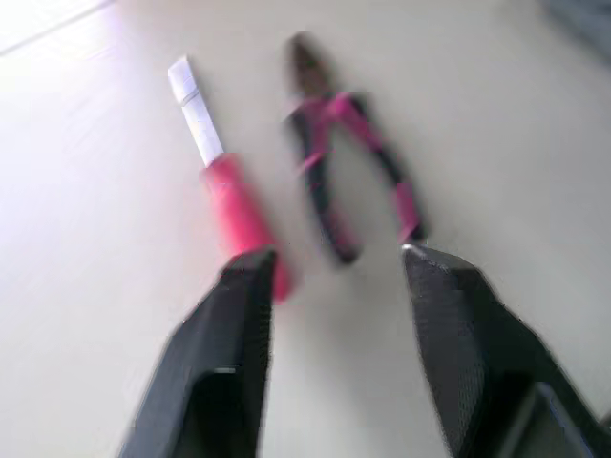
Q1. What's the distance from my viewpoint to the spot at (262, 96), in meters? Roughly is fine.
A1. 0.24 m

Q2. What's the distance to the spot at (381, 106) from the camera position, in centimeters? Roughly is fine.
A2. 23 cm

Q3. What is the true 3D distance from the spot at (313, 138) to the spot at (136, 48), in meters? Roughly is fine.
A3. 0.16 m

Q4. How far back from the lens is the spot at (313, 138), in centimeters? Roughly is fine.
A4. 21 cm

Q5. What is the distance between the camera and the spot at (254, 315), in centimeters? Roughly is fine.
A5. 7 cm

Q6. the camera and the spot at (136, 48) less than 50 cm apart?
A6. yes

